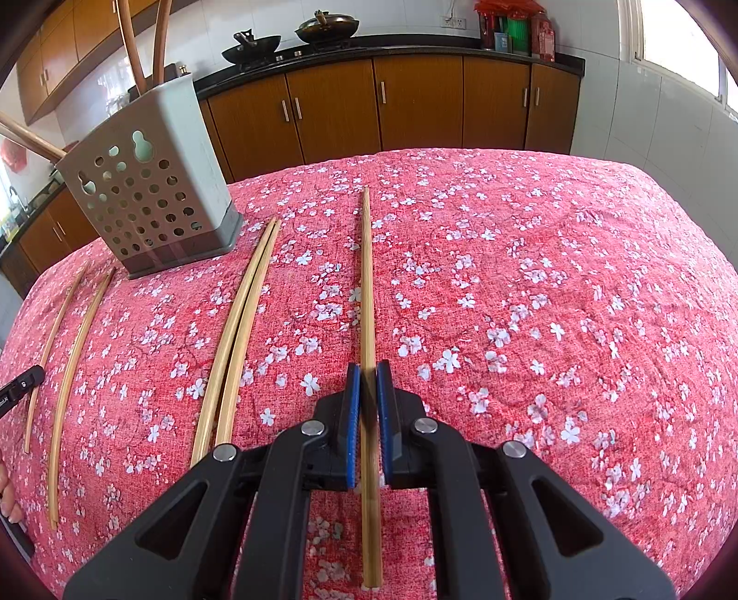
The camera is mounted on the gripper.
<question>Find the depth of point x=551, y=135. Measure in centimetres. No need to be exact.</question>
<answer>118 centimetres</answer>
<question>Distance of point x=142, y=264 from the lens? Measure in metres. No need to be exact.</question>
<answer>0.20 metres</answer>
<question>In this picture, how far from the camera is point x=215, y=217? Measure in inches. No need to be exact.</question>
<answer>7 inches</answer>
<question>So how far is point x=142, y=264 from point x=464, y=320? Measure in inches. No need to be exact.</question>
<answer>10 inches</answer>
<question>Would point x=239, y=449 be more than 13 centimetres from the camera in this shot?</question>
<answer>No</answer>
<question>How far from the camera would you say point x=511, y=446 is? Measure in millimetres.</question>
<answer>65 millimetres</answer>
